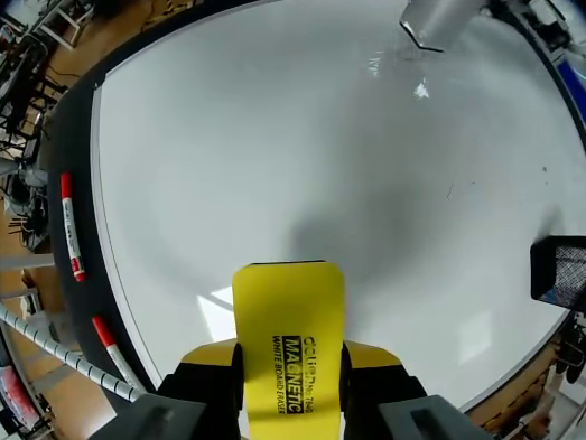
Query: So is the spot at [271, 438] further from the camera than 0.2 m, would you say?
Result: no
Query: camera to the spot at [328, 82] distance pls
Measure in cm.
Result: The spot at [328, 82] sits about 19.5 cm away.
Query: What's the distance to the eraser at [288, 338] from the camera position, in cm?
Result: Roughly 9.0 cm from the viewpoint.
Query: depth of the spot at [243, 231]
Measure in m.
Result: Its depth is about 0.186 m.
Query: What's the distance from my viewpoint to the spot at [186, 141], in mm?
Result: The depth is 195 mm.
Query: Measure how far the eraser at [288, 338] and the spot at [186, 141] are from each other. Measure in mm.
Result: They're about 188 mm apart.
